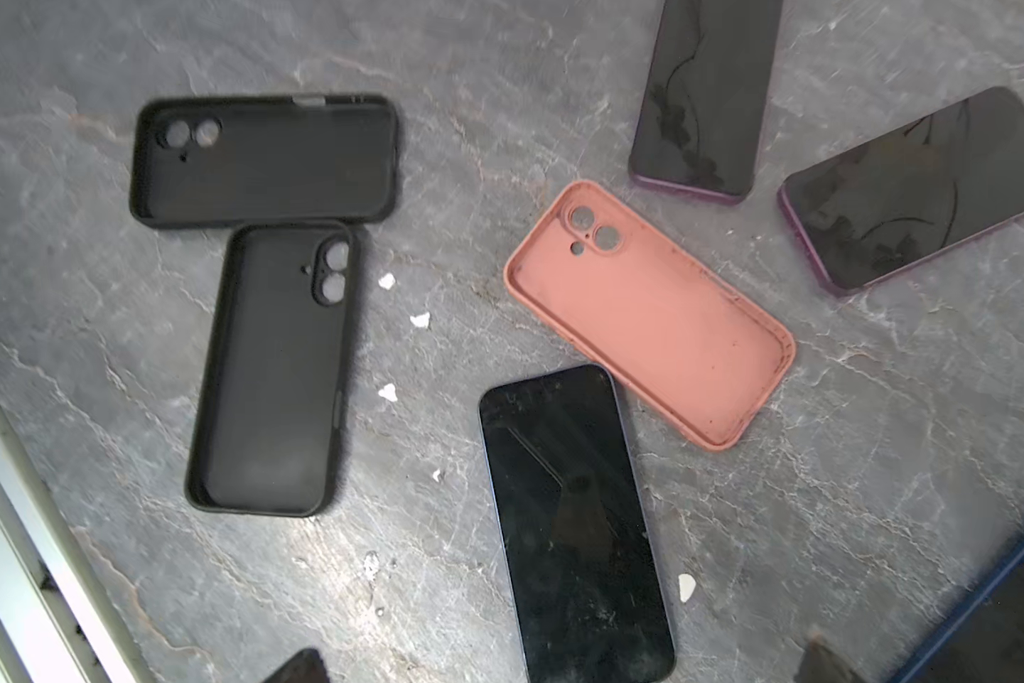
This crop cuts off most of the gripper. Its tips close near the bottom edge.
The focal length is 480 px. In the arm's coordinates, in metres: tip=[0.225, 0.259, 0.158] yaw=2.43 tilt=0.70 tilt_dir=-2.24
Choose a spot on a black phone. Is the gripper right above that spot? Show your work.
Black phone: pixel (573, 534)
Spot straight below the gripper: (562, 588)
Offset right in the image ≈ 0.005 m
Offset up in the image ≈ 0.023 m
Image right, in the arm's axes = (cos(yaw), sin(yaw)) = (cos(2.43), sin(2.43)) = (-0.757, 0.653)
Image up, in the arm's axes = (-sin(yaw), cos(yaw)) = (-0.653, -0.757)
Move = offset right × image right + offset up × image up = 0.005 × (-0.757, 0.653) + 0.023 × (-0.653, -0.757) = (-0.019, -0.014) m
New position = tip + move = (0.225, 0.259) + (-0.019, -0.014) = (0.206, 0.245) m
Distance to move = √((-0.019)² + (-0.014)²) = 0.024 m
Lined up (within 0.02 m)? 0.024 ≥ 0.02, so no
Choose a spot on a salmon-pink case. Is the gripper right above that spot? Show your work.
Salmon-pink case: pixel (650, 318)
Spot straight below the gripper: (562, 588)
Offset right in the image ≈ 0.049 m
Offset up in the image ≈ 0.129 m
Image right, in the arm's axes = (cos(yaw), sin(yaw)) = (cos(2.43), sin(2.43)) = (-0.757, 0.653)
Image up, in the arm's axes = (-sin(yaw), cos(yaw)) = (-0.653, -0.757)
Move = offset right × image right + offset up × image up = 0.049 × (-0.757, 0.653) + 0.129 × (-0.653, -0.757) = (-0.121, -0.066) m
New position = tip + move = (0.225, 0.259) + (-0.121, -0.066) = (0.104, 0.193) m
Distance to move = √((-0.121)² + (-0.066)²) = 0.138 m
Lined up (within 0.02 m)? 0.138 ≥ 0.02, so no
